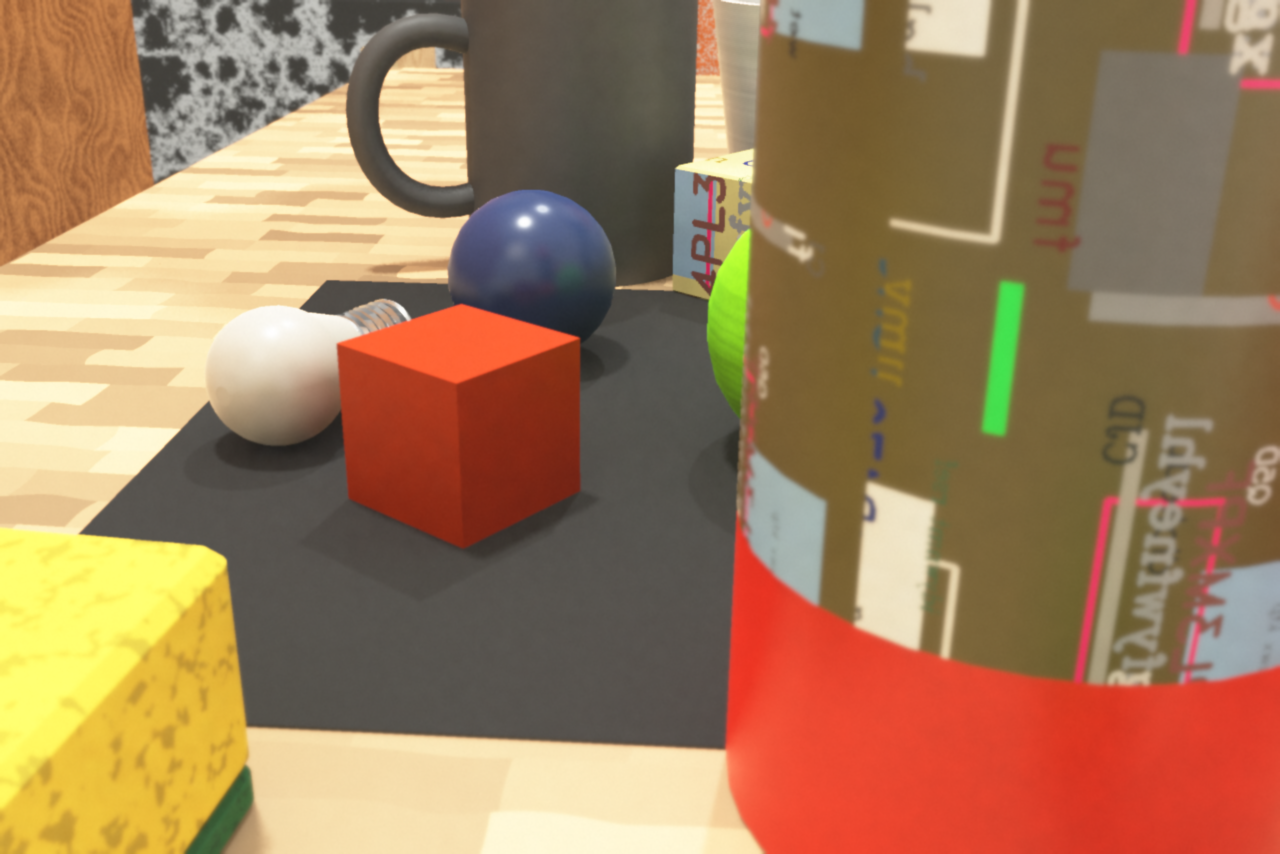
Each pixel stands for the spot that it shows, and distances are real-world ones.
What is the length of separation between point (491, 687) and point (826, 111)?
4.34 inches

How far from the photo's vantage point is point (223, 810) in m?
0.17

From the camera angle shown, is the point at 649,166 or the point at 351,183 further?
the point at 351,183

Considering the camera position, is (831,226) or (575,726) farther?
(575,726)

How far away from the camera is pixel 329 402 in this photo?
28.1 centimetres

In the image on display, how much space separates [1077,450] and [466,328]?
0.16 metres

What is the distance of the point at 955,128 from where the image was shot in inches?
4.82

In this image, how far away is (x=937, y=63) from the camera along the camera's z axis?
0.12m

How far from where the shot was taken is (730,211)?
377 millimetres

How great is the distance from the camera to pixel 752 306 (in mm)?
157

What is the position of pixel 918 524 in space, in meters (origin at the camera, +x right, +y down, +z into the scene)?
(0.029, 0.010, 0.138)

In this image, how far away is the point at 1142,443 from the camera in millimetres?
127

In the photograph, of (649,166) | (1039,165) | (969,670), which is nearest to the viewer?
(1039,165)

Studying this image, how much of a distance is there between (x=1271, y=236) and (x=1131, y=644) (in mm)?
43

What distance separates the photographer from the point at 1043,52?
116 mm

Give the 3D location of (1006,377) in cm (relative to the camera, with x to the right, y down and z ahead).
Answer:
(3.5, -0.5, 12.8)

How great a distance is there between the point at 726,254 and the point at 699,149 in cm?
24.1
